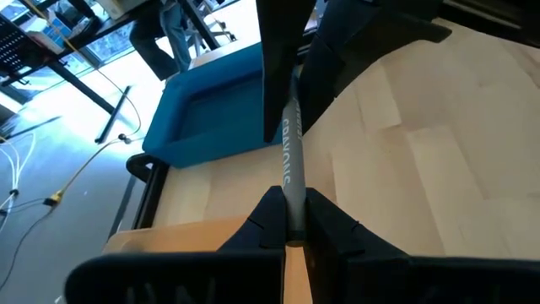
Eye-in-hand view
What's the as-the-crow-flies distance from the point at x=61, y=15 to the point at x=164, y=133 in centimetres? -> Close to 198.4 cm.
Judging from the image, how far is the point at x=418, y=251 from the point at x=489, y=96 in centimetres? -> About 20.4 cm apart.
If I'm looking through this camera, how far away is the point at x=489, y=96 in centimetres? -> Approximately 31.5 cm.
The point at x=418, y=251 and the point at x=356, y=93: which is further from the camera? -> The point at x=356, y=93, I'd say.
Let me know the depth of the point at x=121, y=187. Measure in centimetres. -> Close to 197.4 cm.
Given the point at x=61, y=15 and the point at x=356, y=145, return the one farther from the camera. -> The point at x=61, y=15 is further away.
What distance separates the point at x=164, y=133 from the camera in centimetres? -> 48.4 cm, roughly.
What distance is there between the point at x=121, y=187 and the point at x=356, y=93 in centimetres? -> Around 201.5 cm.
